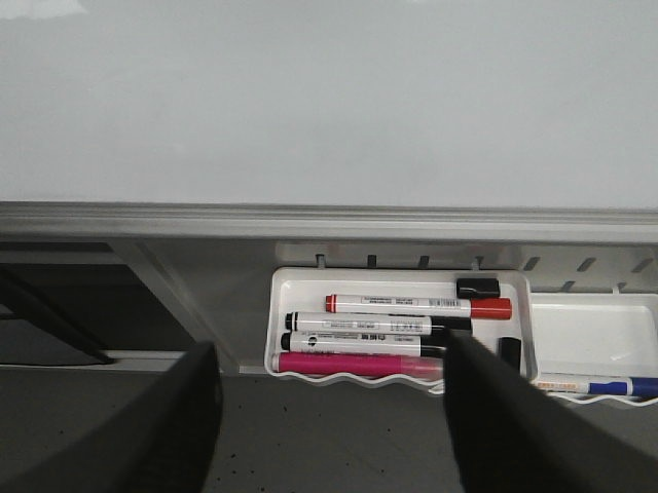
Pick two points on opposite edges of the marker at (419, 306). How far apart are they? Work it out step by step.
Actual size ≈ 14.2 cm
Opposite edges: (326, 304), (511, 308)
Size in pixels = √((511 - 326)² + (308 - 304)²) = 185 px
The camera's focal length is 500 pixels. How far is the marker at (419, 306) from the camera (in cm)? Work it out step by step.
Distance from the camera = focal length · actual size / size in pixels = 500 · 14.2 / 185 = 38.4 cm
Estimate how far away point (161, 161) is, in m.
0.257
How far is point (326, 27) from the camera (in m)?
0.219
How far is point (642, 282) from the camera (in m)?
0.399
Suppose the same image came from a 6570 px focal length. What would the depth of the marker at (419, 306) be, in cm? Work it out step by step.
Distance from the camera = focal length · actual size / size in pixels = 6570 · 14.2 / 185 = 504.3 cm
